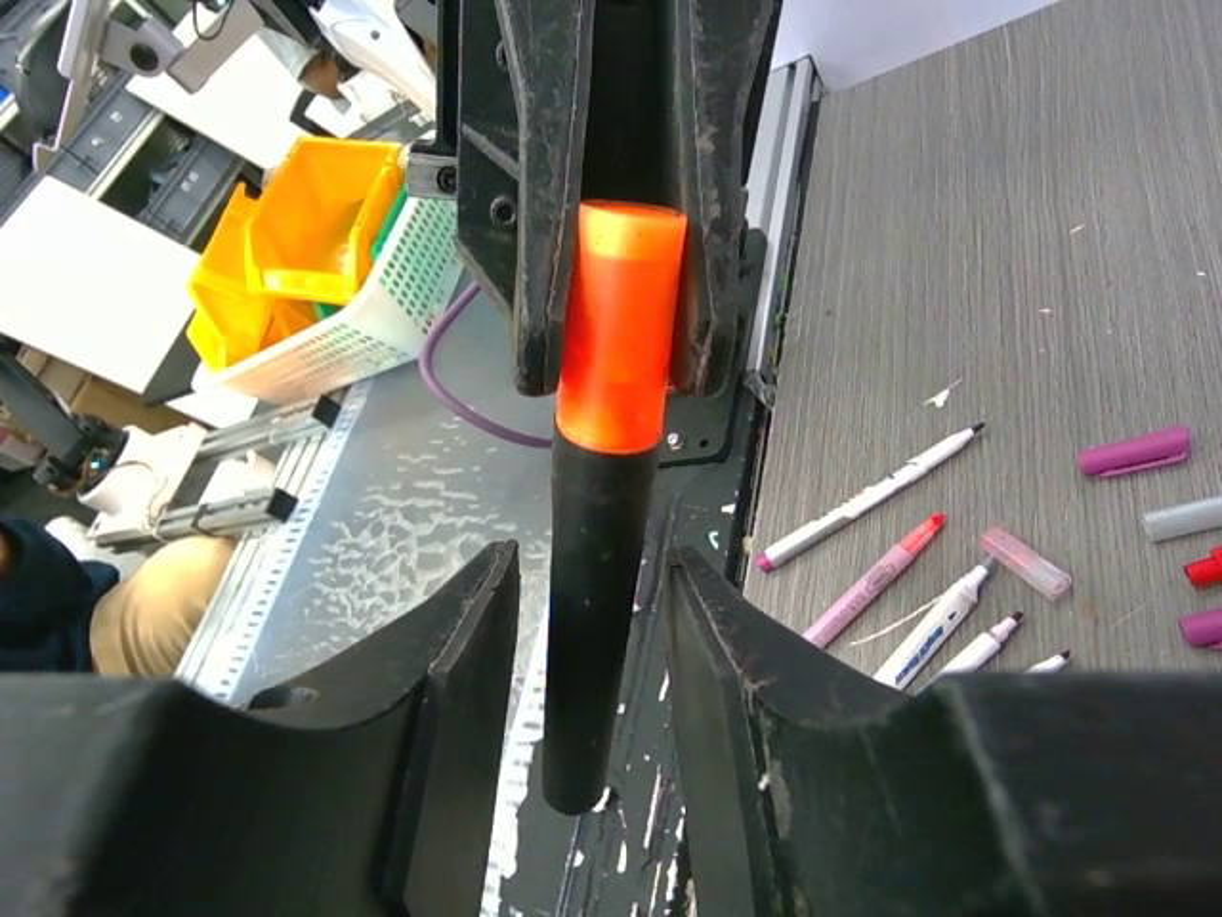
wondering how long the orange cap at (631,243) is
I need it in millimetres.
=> 33 millimetres
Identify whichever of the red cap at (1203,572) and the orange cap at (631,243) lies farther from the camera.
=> the red cap
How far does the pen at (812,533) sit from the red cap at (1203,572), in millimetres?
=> 164 millimetres
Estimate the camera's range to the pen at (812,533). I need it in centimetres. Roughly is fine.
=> 40 centimetres
